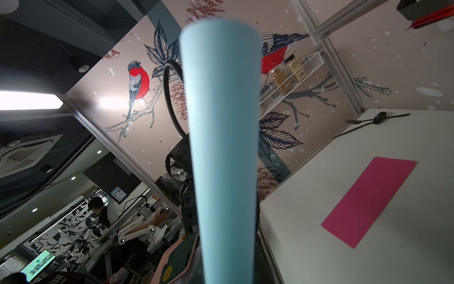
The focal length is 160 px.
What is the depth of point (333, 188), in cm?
57.3
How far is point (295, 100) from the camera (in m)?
0.797
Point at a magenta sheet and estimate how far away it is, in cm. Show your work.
Pixel: (349, 221)
Endpoints: (337, 237), (395, 159)
Apparent span = √((395 - 337)² + (237 - 159)²) = 97 px
True span ≈ 29.6 cm
Depth = focal length · true span / apparent span = 160 · 29.6 / 97 = 48.8 cm
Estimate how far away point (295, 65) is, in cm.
65.5
